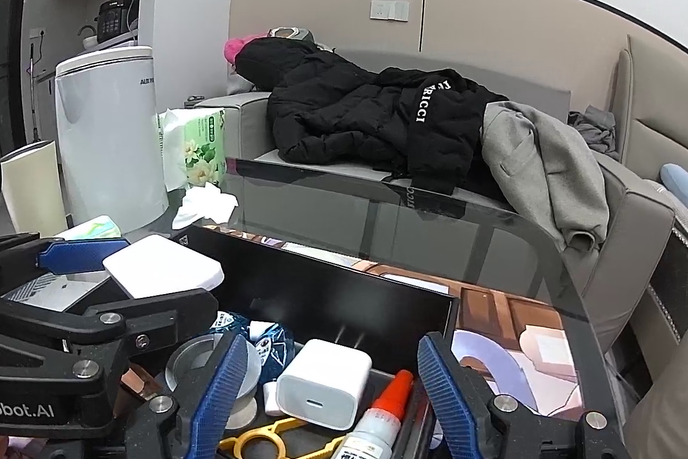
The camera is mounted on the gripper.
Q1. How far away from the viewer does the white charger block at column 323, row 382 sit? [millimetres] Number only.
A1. 154

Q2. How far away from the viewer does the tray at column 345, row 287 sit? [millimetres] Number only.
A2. 182

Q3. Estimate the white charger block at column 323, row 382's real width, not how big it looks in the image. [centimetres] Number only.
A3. 4.1

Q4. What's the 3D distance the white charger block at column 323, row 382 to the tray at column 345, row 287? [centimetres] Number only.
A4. 5.3

